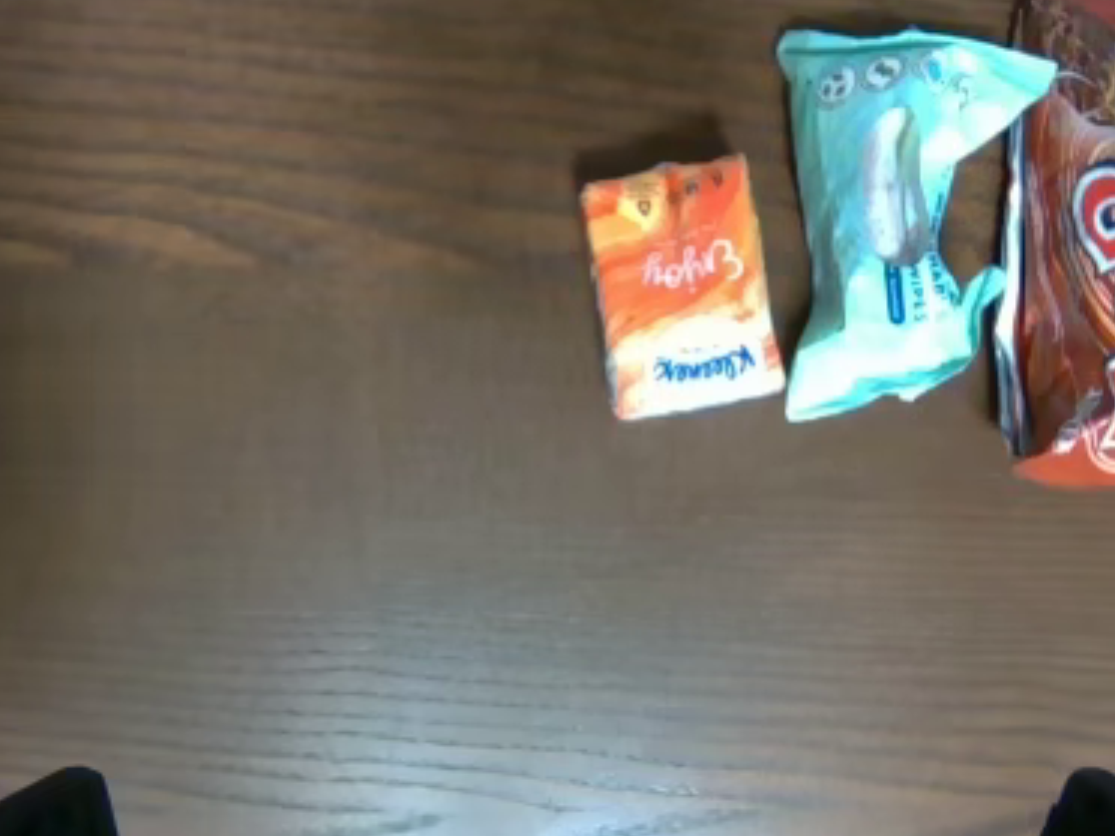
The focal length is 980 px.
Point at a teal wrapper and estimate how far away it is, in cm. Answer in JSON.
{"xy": [912, 94], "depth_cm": 28.4}
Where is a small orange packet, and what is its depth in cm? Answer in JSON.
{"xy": [666, 214], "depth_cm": 29.5}
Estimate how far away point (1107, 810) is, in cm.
8.5
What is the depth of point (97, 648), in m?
0.319
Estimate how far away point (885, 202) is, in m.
0.286
